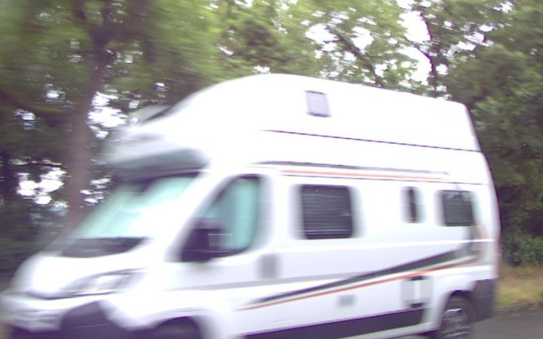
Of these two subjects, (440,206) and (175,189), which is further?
(440,206)

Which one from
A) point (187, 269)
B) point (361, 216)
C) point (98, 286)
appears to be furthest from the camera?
point (361, 216)

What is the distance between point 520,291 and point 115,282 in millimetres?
10713

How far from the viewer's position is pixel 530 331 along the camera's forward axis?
9390mm

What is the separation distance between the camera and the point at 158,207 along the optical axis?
5.32 meters

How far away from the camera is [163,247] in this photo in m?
4.94

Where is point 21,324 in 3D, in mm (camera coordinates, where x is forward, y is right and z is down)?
(5136, -2204, 1313)

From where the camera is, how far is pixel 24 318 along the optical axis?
16.8 ft

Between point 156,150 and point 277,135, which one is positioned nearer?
point 156,150

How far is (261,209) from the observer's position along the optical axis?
5626 millimetres

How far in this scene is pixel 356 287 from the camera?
6.48 m

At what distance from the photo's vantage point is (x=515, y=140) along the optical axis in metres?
16.8

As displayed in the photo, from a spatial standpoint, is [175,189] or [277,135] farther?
[277,135]

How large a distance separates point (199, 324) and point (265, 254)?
0.96 meters

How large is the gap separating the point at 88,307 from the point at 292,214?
224cm

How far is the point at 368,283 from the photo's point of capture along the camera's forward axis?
6619 mm

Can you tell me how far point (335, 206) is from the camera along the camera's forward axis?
21.0ft

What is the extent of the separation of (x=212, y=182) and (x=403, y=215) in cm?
269

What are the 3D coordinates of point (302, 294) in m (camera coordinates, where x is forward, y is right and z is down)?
(5.90, 0.28, 1.14)

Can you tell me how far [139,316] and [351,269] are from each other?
2511mm

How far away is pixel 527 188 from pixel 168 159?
2229 centimetres

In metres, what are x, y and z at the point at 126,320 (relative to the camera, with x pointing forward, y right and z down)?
(4.64, -1.12, 1.13)

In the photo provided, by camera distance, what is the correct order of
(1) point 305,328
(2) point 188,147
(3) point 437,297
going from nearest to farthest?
(2) point 188,147 → (1) point 305,328 → (3) point 437,297
